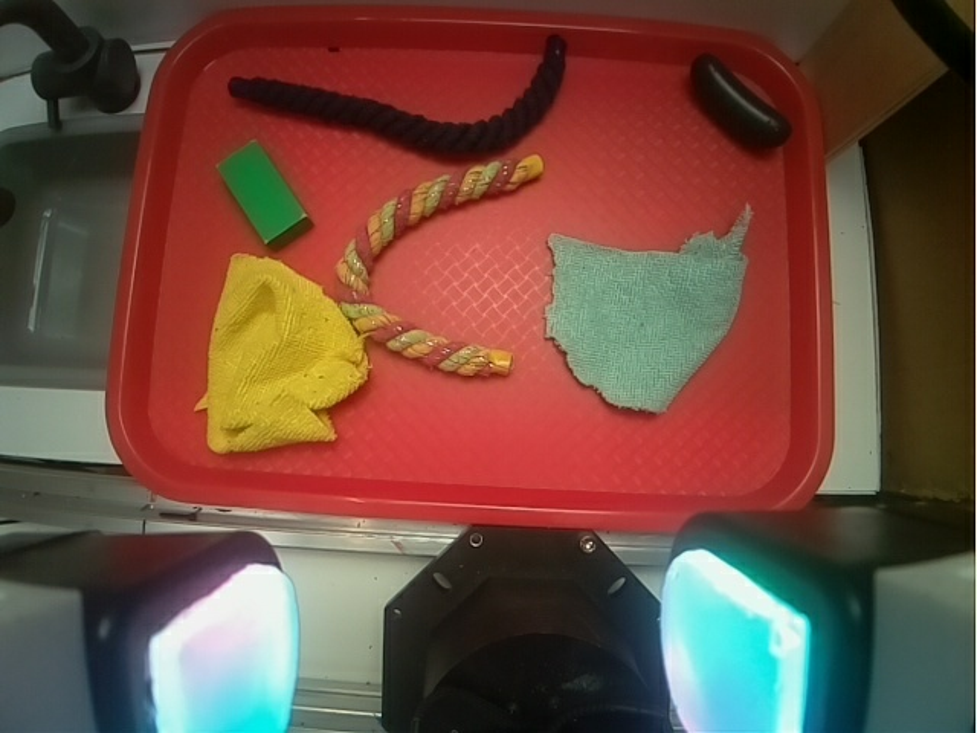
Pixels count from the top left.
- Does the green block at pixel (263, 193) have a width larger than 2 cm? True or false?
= true
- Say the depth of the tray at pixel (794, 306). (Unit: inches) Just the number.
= 11.2
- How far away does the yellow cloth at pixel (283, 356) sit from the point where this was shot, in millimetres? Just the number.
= 275
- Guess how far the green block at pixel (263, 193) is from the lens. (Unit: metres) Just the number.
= 0.291
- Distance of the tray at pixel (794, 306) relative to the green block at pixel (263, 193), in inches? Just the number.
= 12.5
